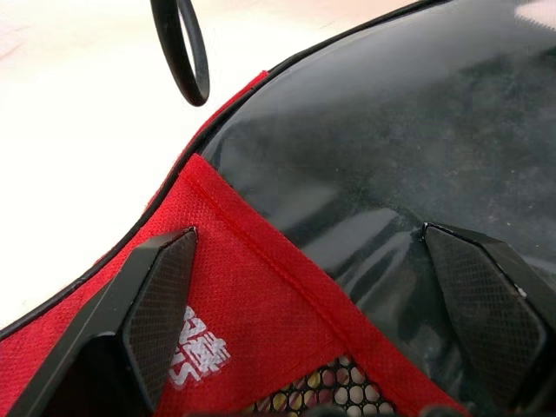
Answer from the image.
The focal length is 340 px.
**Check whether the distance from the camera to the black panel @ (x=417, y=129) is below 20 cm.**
yes

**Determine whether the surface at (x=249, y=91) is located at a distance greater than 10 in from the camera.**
no

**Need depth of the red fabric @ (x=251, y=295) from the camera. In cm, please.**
Close to 9.8 cm.

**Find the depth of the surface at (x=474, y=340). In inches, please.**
It's 3.0 in away.

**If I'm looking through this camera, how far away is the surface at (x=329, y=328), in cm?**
About 9.2 cm.

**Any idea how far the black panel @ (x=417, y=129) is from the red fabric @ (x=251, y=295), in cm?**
7.5 cm

